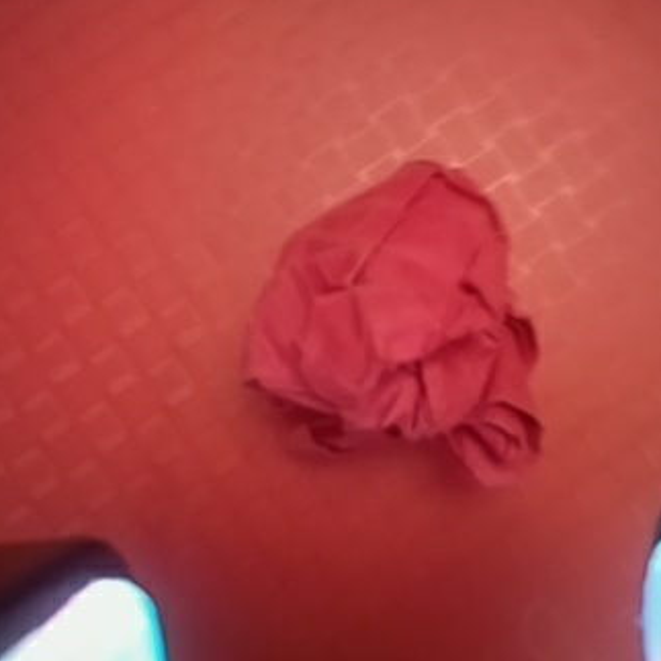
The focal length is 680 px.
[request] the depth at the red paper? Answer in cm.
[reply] 9.4
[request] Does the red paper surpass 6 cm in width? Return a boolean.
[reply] False
